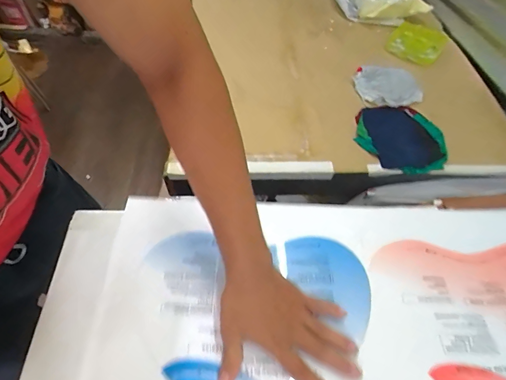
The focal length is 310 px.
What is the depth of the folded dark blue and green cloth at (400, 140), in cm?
64.0
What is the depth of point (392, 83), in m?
0.703
